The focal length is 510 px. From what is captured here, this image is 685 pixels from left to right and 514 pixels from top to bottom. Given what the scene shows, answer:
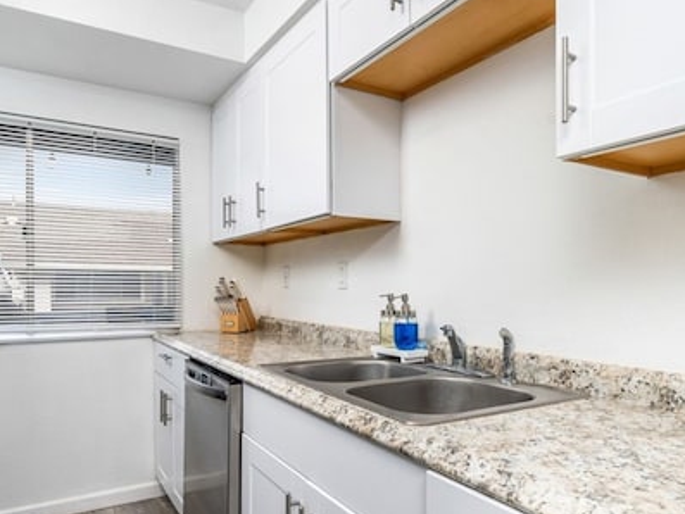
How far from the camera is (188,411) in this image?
199 cm

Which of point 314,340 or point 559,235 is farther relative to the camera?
point 314,340

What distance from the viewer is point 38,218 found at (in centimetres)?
266

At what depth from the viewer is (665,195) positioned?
3.83 ft

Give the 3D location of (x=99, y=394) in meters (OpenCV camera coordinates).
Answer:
(-1.31, 0.74, 2.70)

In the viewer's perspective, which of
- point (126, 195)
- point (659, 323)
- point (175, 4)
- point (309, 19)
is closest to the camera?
point (659, 323)

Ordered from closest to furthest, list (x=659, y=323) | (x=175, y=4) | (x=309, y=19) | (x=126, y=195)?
1. (x=659, y=323)
2. (x=309, y=19)
3. (x=175, y=4)
4. (x=126, y=195)

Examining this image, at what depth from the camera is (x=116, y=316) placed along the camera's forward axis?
2.83 m

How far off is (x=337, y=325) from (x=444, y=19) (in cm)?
136

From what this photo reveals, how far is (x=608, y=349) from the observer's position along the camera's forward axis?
1.25 meters

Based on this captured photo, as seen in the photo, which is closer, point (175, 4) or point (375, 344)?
point (375, 344)

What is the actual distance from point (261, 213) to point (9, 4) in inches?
49.5

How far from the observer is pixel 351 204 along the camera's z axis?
1887 mm

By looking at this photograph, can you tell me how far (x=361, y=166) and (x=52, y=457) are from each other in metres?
2.17

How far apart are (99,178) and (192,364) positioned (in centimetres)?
139

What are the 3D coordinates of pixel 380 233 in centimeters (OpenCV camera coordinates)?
(16, -9, 210)

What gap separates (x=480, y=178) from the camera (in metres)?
1.64

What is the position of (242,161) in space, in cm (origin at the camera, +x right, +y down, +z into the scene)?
(-51, -48, 260)

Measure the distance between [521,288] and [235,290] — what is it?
1915mm

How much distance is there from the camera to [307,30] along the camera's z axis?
78.6 inches

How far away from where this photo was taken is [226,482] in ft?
5.29

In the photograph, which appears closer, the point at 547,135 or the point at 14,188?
the point at 547,135

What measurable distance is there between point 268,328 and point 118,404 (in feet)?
2.97
